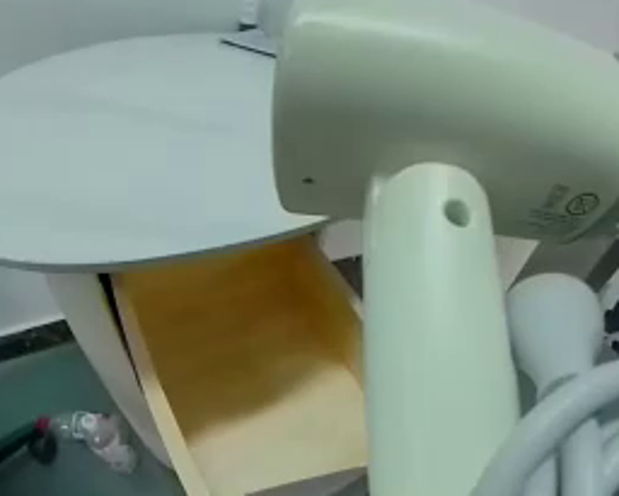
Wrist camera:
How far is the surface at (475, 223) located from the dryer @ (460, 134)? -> 2.6cm.
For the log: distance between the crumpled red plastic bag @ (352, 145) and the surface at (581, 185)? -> This image doesn't seem to have a crumpled red plastic bag in it.
